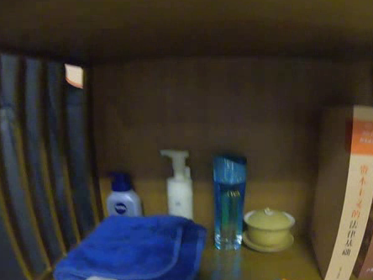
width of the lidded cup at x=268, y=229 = 77 millimeters
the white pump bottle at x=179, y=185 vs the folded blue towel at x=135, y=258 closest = the folded blue towel
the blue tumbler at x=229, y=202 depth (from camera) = 443 millimeters
